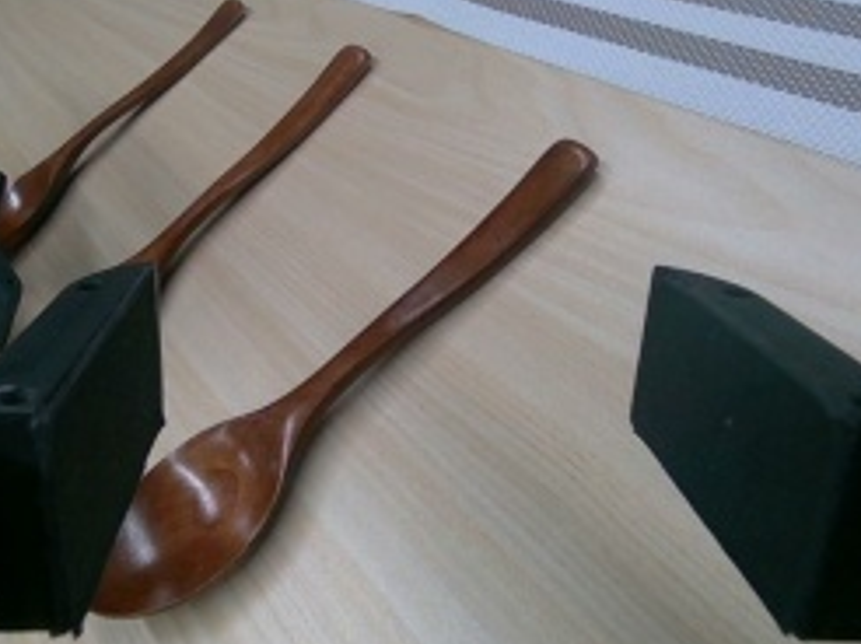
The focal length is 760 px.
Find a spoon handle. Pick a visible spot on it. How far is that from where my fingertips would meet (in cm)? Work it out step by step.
Where the fingertips would meet: at (384, 299), depth ≈ 11.2 cm
Spoon handle: at (551, 187), depth ≈ 21.3 cm
Ahead = object depth − fingertip depth = 21.3 − 11.2 = 10.1 cm
Right of the fingertips ≈ 5.5 cm
Down from the fingertips ≈ -2.6 cm
Total distance = √(ahead² + right² + down²) = √(10.1² + 5.5² + (-2.6)²) = 11.8 cm
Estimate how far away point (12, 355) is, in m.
0.077
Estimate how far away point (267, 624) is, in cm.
18.8
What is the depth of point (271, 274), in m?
0.257
